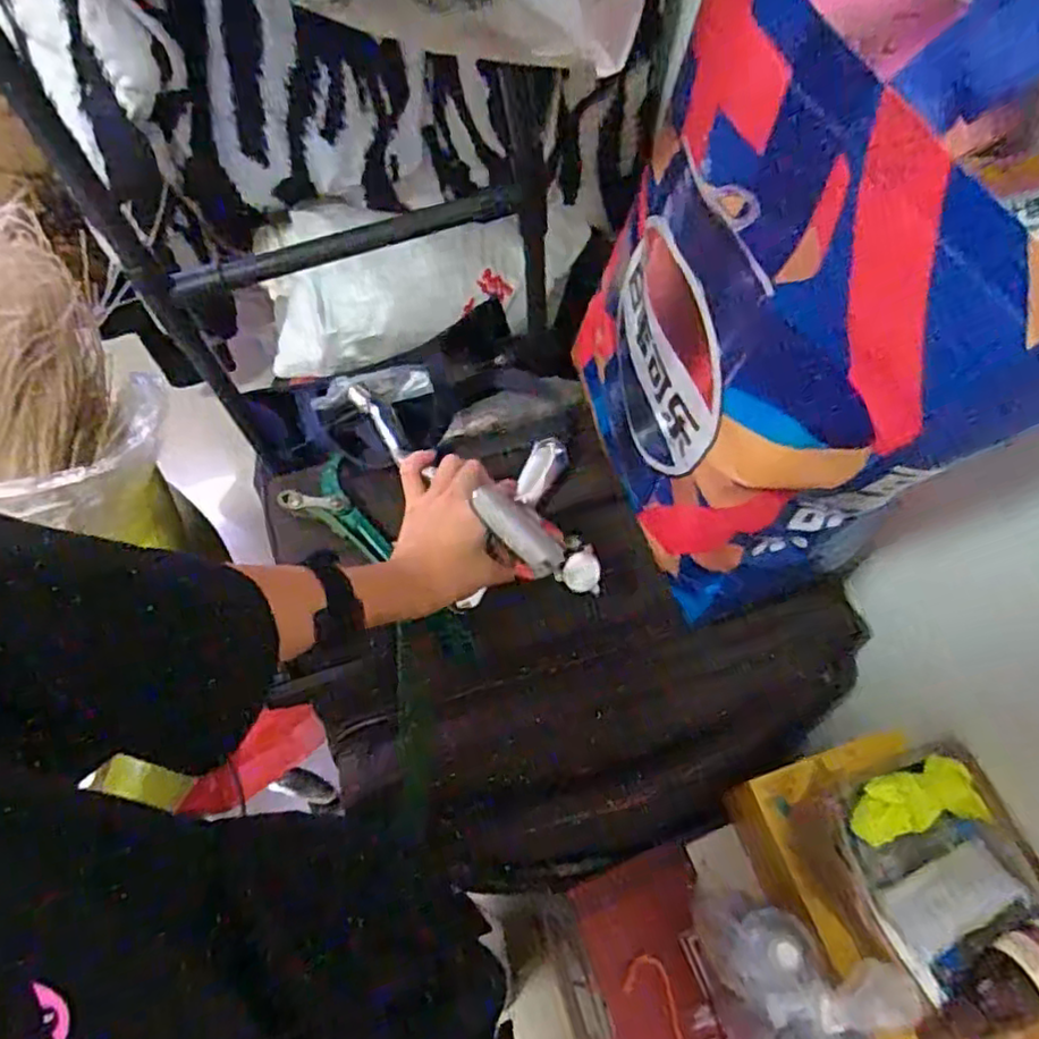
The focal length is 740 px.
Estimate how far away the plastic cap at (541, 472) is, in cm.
61.5
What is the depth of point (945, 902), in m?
0.540
